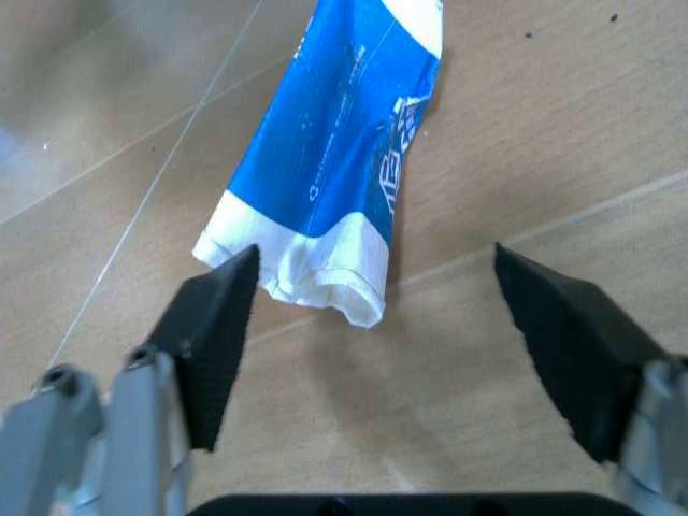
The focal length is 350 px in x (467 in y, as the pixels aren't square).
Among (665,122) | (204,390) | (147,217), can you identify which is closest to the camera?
(204,390)

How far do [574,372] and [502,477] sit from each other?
0.05 meters

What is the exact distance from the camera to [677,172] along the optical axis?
131 millimetres

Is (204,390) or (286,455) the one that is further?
(286,455)

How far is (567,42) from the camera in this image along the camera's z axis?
16.1 cm

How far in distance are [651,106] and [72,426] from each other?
210 millimetres

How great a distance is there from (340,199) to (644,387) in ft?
0.38

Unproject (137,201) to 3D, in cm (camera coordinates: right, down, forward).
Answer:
(-14.9, -3.2, 25.0)

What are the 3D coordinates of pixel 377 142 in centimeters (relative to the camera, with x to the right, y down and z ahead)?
(1.7, -4.2, 16.7)

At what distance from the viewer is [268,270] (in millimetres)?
154

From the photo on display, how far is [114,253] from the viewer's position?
0.24 m

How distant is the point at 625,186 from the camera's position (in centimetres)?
13.6

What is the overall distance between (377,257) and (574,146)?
0.09 meters

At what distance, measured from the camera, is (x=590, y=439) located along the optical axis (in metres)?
0.09

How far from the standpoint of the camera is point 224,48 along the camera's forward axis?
25.7 cm

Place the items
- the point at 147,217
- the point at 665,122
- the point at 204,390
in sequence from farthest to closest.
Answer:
the point at 147,217 → the point at 665,122 → the point at 204,390

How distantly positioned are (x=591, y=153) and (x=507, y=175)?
0.03m

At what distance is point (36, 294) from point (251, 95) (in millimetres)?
208

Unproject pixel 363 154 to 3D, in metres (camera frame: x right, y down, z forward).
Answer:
(0.010, -0.038, 0.166)

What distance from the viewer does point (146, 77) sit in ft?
0.94

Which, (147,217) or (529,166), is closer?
(529,166)

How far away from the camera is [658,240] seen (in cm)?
12.8

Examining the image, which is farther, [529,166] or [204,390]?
[529,166]
